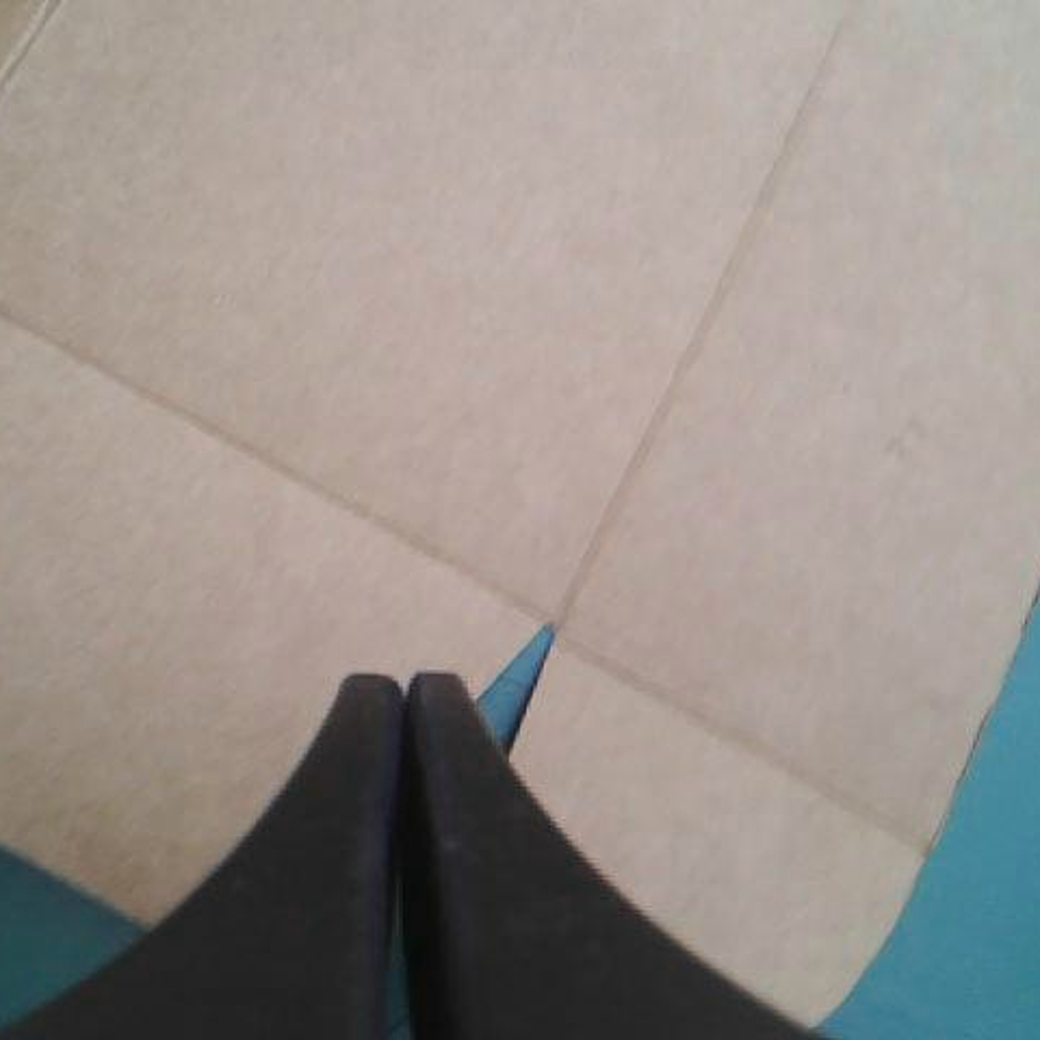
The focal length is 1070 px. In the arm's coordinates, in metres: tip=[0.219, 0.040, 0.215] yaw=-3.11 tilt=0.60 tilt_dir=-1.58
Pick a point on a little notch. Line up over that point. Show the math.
Little notch: at (518, 670)
Going straight down, the gripper lands at: (375, 739)
Gap right in the picture: about 0.034 m
Gap up in the picture: about 0.016 m
Picture right, in the arm's axes = (cos(yaw), sin(yaw)) = (cos(-3.11), sin(-3.11)) = (-1.000, -0.032)
Picture up, in the arm's axes = (-sin(yaw), cos(yaw)) = (0.032, -1.000)
Move = gap right * picture right + gap up * picture up = 0.034 * (-1.000, -0.032) + 0.016 * (0.032, -1.000) = (-0.033, -0.017) m
Goal = tip + move = (0.219, 0.040) + (-0.033, -0.017) = (0.186, 0.023) m
Distance to move = sqrt((-0.033)^2 + (-0.017)^2) = 0.037 m
Lined up to begin with (within 0.02 m)? 0.037 >= 0.02, so no
